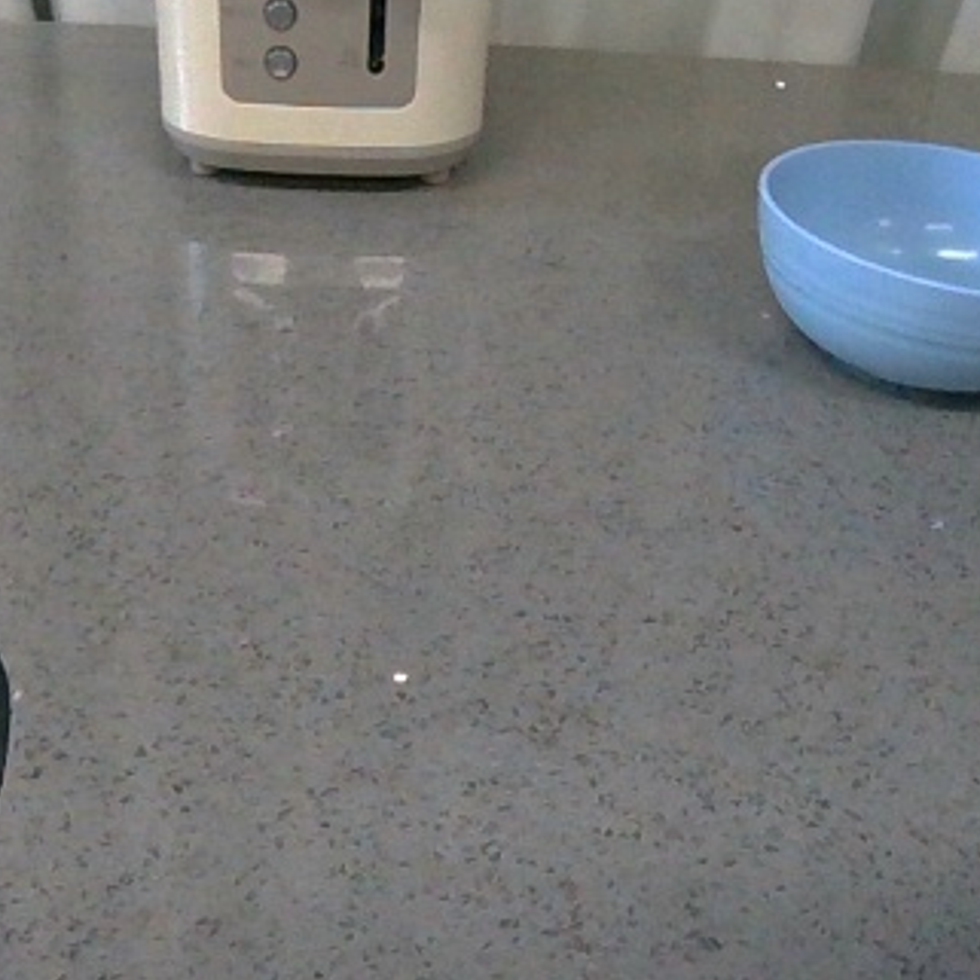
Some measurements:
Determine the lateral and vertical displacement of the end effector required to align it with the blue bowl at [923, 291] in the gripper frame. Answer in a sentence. Shift 15.5 cm right and 8.3 cm down.
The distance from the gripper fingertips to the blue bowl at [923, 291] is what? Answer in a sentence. I estimate 31.7 cm.
